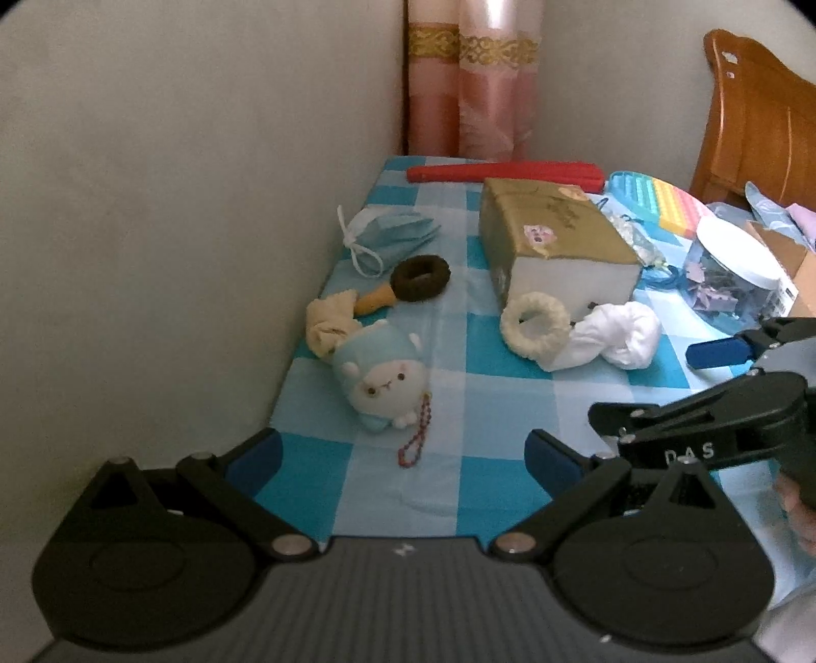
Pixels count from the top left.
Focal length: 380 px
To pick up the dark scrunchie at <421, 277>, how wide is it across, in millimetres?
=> Around 46 mm.
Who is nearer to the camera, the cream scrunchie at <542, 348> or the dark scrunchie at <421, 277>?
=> The cream scrunchie.
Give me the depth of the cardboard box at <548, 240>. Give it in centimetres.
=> Around 22.5 cm.
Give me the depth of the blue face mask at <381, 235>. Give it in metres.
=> Around 0.293 m.
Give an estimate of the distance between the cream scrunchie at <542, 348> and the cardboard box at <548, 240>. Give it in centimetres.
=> Around 7.0 cm.
